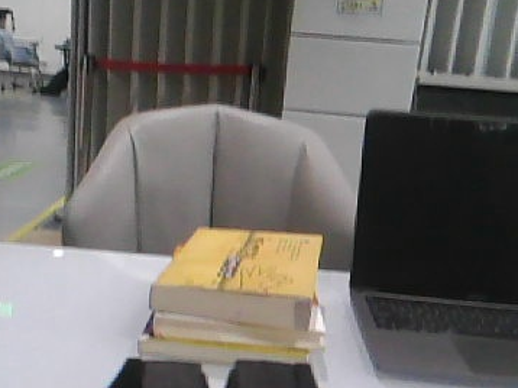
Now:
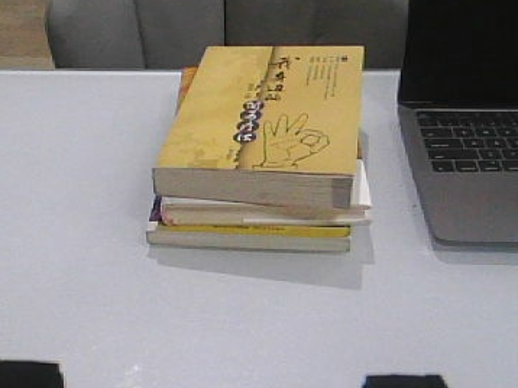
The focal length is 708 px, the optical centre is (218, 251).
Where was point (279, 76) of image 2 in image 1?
[255, 246]
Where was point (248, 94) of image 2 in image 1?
[229, 254]
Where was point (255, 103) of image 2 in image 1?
[235, 258]
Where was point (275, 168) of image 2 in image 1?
[250, 291]
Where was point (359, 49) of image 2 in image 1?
[318, 237]
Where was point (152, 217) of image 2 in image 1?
[145, 332]
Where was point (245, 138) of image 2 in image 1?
[226, 275]
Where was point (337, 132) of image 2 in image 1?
[300, 278]
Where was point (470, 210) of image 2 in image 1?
[407, 352]
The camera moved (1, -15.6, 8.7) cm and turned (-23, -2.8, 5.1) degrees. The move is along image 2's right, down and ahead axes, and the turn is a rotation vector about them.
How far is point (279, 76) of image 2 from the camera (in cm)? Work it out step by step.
Same point in image 1: (255, 246)
Lens distortion: small
With the camera's turn undone = (255, 246) rotated by (23, 2.8, -5.1) degrees = (281, -61)
Parallax in y = -61 − 76 = -137 px
Pixels from centre = -61 − 251 = -312 px
Depth = (focal length × move down − pixels from centre × move ahead) / parallax = (708 × (-15.6) − (-312) × 8.7) / (-137) = (-11044.8 − (-2714.4)) / (-137) = -8330.4 / (-137) = 60.8 cm
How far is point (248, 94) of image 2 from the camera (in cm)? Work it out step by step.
Same point in image 1: (229, 254)
Lens distortion: small
With the camera's turn undone = (229, 254) rotated by (23, 2.8, -5.1) degrees = (253, -49)
Parallax in y = -49 − 94 = -143 px
Pixels from centre = -49 − 251 = -300 px
Depth = (focal length × move down − pixels from centre × move ahead) / parallax = (708 × (-15.6) − (-300) × 8.7) / (-143) = (-11044.8 − (-2610)) / (-143) = -8434.8 / (-143) = 59.0 cm
